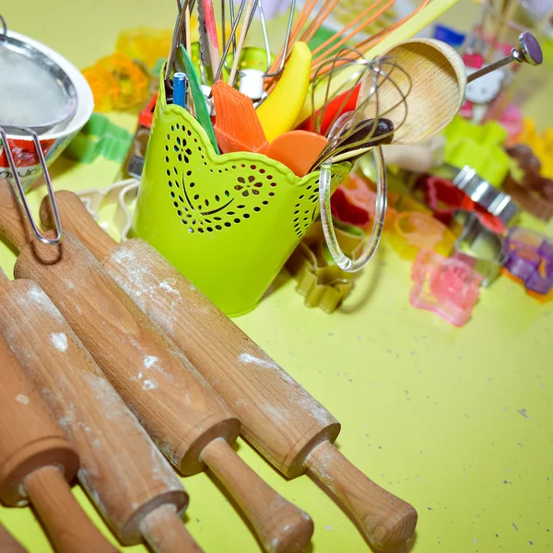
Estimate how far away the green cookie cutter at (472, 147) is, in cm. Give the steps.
Edges: (495, 121), (495, 187)
True span across the line of sight ≈ 7.5 cm
Span in pixels = 187 − 121 = 66 px
Focal length ≈ 650 px
Distance = focal length × true span ÷ span in pixels = 650 × 7.5 ÷ 66 = 73.9 cm
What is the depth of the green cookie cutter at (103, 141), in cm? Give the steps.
Edges: (107, 116), (78, 162)
True span across the line of sight ≈ 4.8 cm
Span in pixels = √((107 − 78)² + (162 − 116)²) = 54 px
Distance = focal length × true span ÷ span in pixels = 650 × 4.8 ÷ 54 = 57.8 cm
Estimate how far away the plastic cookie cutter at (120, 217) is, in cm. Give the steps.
Edges: (122, 179), (122, 241)
True span across the line of sight ≈ 5.1 cm
Span in pixels = 241 − 179 = 62 px
Distance = focal length × true span ÷ span in pixels = 650 × 5.1 ÷ 62 = 53.5 cm
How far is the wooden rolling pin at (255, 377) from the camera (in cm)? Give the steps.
Edges: (56, 195), (406, 544)
True span across the line of sight ≈ 30.6 cm
Span in pixels = √((406 − 56)² + (544 − 195)²) = 494 px
Distance = focal length × true span ÷ span in pixels = 650 × 30.6 ÷ 494 = 40.3 cm
